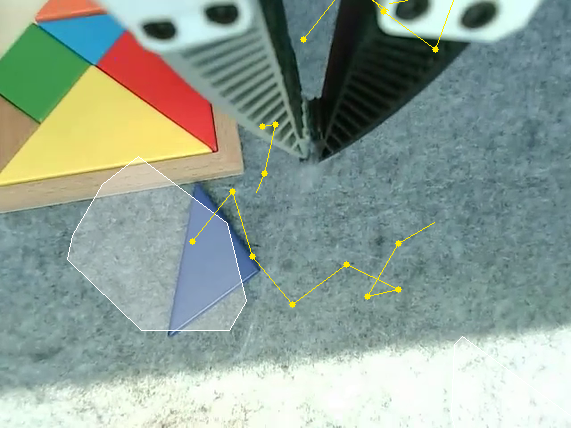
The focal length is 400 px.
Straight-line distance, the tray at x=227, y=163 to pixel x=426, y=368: 0.13 m.
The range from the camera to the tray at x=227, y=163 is 0.18 m.
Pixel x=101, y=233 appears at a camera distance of 0.18 m.
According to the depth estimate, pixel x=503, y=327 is 0.18 m from the camera.
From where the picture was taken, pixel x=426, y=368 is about 0.18 m away.
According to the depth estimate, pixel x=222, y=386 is 0.17 m from the camera.
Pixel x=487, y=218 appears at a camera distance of 0.19 m.
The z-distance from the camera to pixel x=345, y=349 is 0.18 m.
